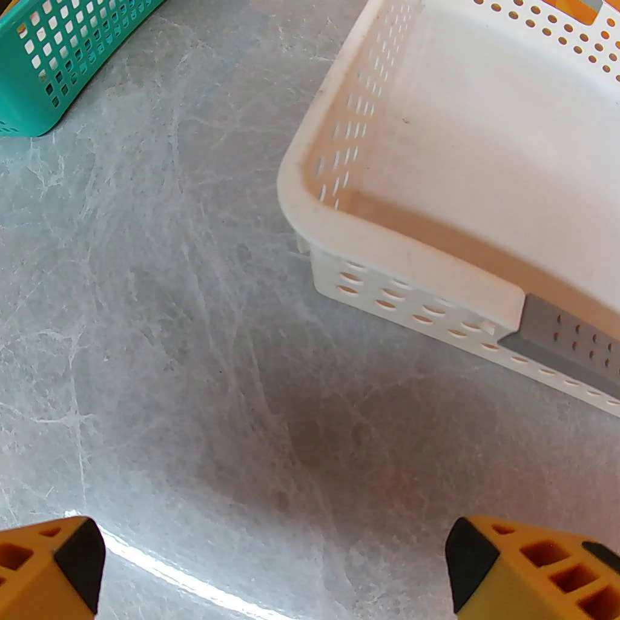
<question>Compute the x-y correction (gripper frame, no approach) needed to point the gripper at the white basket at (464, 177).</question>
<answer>9.7 centimeters to the right, then 7.4 centimeters up.</answer>
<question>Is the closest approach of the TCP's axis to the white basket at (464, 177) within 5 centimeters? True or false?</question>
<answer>False.</answer>
